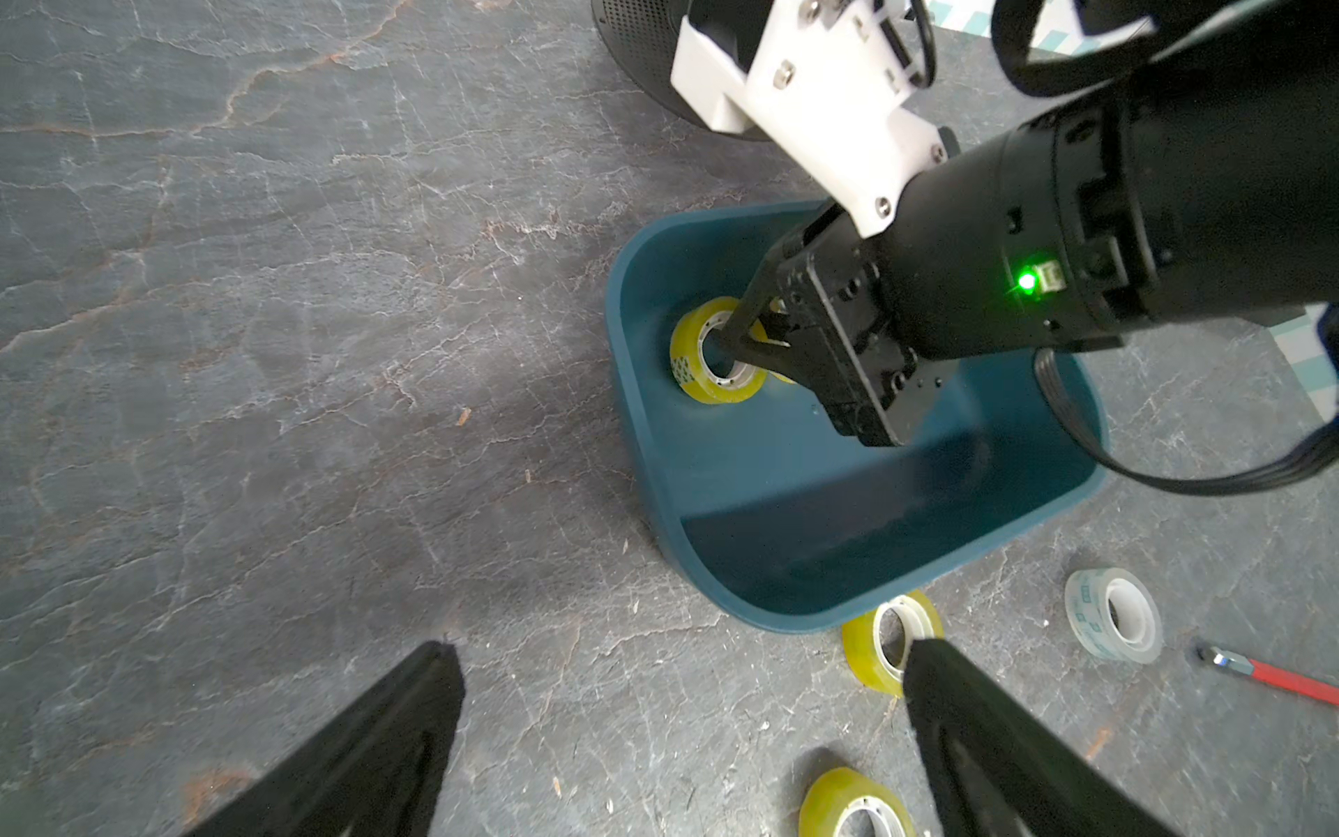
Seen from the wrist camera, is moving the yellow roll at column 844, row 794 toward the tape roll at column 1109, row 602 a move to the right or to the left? right
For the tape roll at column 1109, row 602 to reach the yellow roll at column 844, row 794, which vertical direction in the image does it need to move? down
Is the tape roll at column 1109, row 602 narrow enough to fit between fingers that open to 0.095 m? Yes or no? yes
